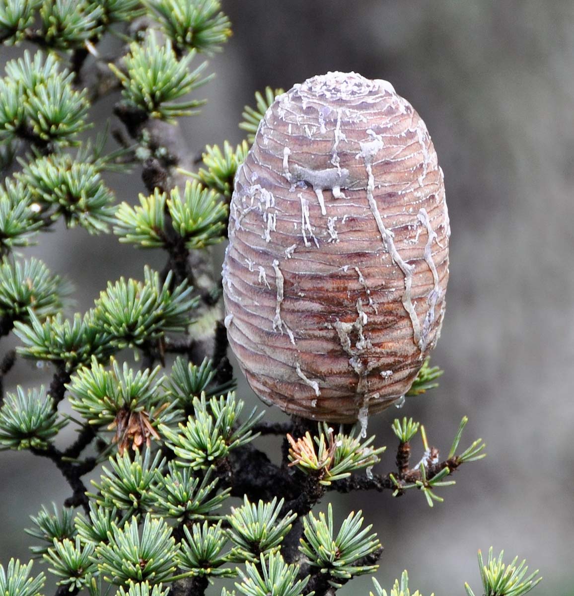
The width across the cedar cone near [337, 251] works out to 2.0 inches.
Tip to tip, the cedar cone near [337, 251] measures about 3.2 inches.
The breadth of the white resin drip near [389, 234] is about 0.1 inches.
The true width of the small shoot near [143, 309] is 1.1 inches.
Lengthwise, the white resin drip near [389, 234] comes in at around 2.1 inches.
